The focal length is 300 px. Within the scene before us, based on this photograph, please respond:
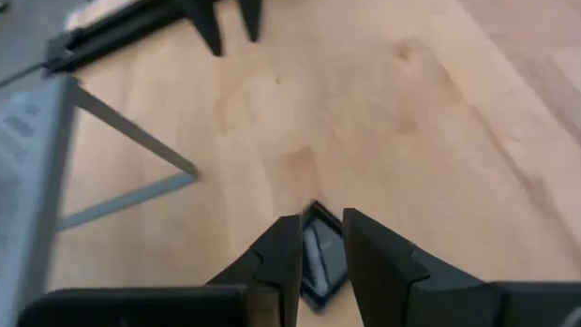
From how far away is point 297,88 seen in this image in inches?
12.52

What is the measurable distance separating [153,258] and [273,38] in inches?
10.77

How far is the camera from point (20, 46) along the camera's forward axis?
2314mm

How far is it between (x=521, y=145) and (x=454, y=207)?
6.9 centimetres

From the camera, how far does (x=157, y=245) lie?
291 millimetres

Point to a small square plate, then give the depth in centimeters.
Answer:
(321,265), 23.0 centimeters

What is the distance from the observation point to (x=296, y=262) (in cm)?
8.3

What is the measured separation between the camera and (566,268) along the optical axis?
0.611 ft

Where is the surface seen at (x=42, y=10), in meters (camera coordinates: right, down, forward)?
(-2.000, -1.233, 2.435)

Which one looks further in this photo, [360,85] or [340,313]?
[360,85]

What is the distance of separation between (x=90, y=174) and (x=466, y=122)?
1.331 feet

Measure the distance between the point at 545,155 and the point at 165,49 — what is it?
1.452 ft

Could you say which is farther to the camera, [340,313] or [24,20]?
[24,20]

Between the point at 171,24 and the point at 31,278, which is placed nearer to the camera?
the point at 31,278

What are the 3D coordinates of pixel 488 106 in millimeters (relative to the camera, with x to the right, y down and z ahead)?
(161, -46, 245)

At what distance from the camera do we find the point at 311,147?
0.928ft

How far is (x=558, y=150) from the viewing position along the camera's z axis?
0.21 m

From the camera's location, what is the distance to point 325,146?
27.8 centimetres
